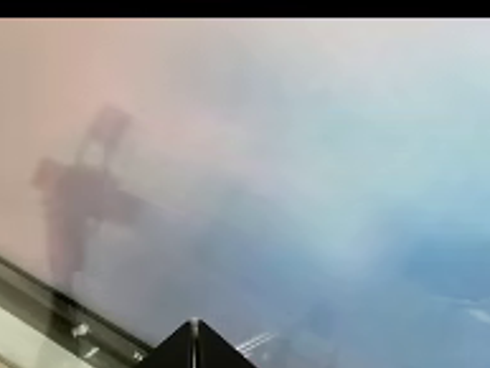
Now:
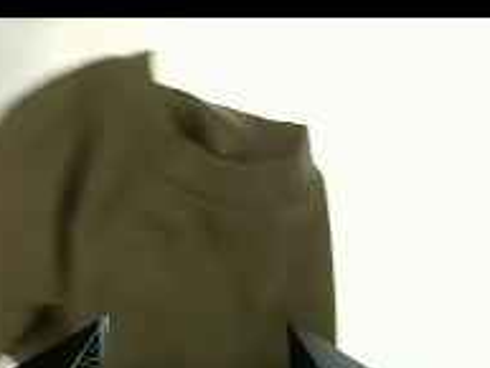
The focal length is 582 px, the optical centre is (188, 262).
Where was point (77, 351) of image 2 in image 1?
on the gripper
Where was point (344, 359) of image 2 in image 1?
on the gripper
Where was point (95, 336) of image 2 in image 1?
on the gripper
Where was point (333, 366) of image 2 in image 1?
on the gripper
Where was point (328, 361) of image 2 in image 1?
on the gripper
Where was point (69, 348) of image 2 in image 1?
on the gripper
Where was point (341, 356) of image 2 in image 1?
on the gripper
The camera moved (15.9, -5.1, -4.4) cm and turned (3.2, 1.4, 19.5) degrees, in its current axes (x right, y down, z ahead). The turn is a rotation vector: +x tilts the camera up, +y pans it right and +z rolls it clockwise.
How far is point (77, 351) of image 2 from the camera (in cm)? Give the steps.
In image 1: it moves with the camera, so can't triangulate
Depth by eye ≈ 14.3 cm
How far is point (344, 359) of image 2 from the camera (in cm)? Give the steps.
In image 1: it moves with the camera, so can't triangulate
Depth by eye ≈ 14.2 cm
